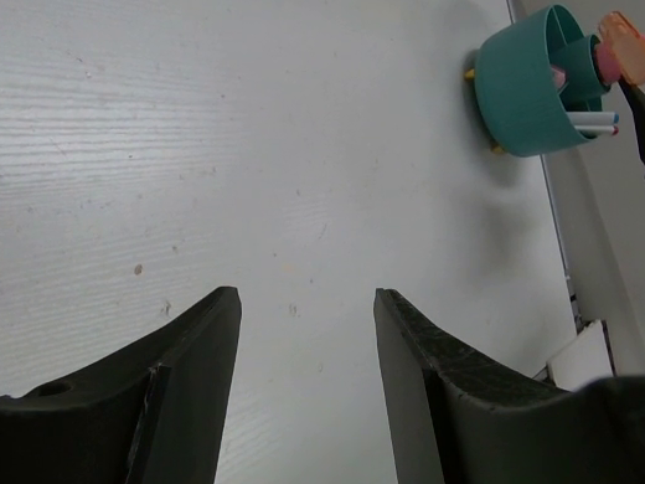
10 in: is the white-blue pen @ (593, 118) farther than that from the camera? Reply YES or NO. YES
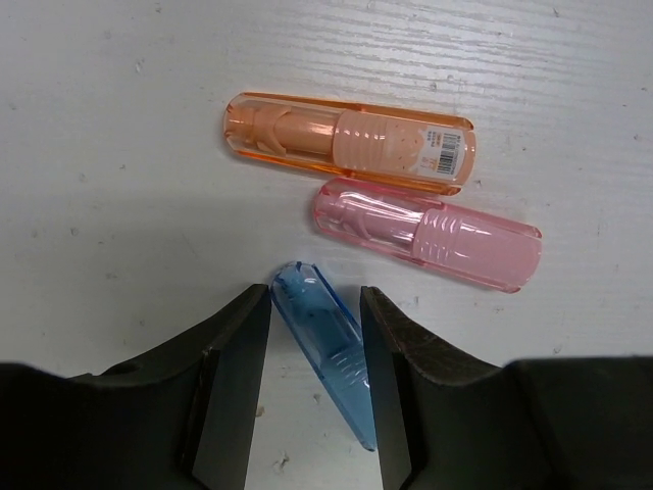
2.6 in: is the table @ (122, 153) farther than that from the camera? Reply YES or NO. YES
